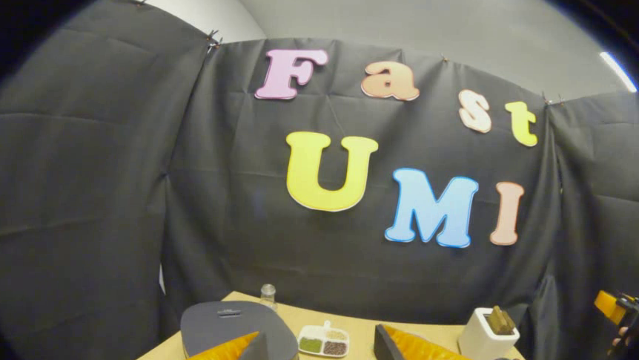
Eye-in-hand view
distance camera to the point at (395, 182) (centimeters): 83.9
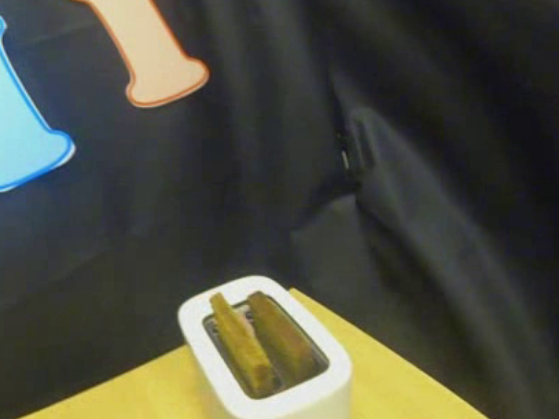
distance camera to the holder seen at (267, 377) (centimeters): 35.7
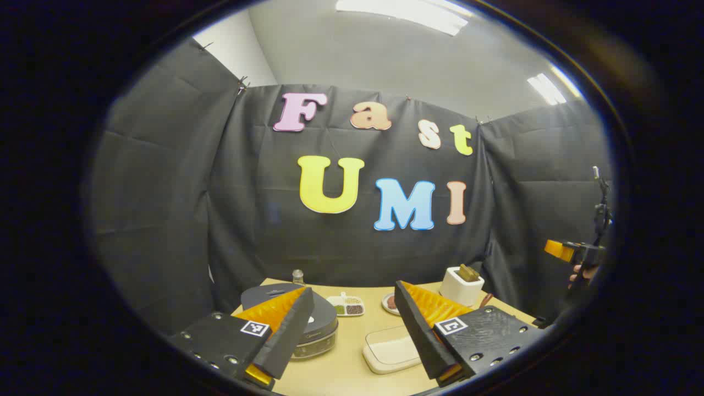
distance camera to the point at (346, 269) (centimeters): 87.3
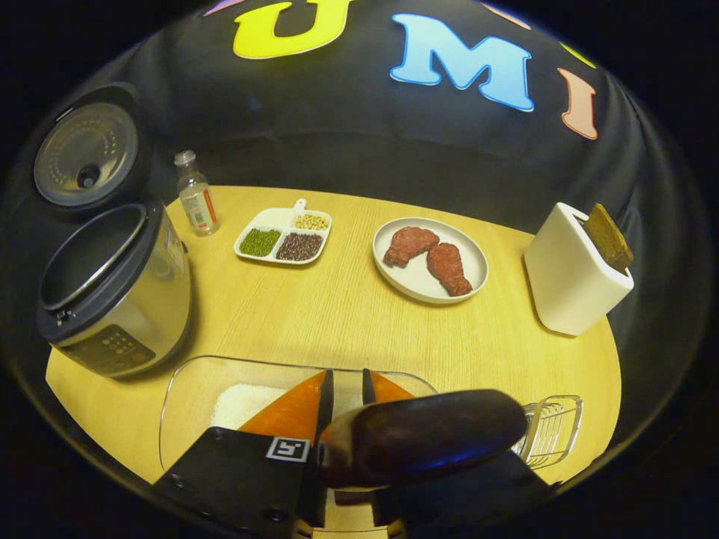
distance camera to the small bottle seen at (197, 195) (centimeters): 35.4
